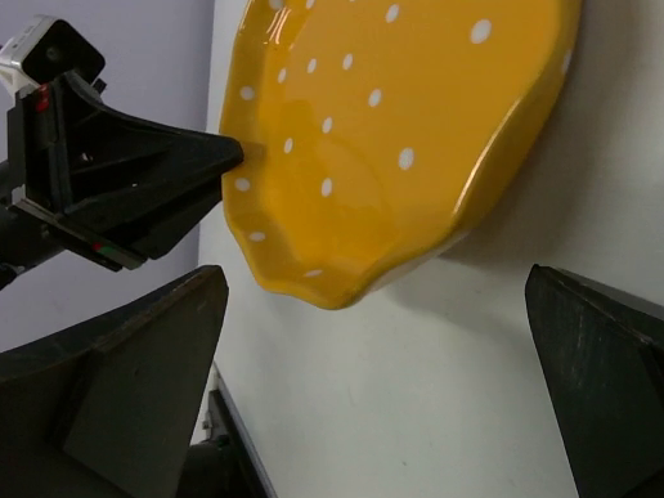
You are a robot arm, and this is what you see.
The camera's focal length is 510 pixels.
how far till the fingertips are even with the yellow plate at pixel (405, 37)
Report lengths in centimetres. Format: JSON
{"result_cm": 8.5}
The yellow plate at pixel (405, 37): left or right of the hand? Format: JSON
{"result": "right"}
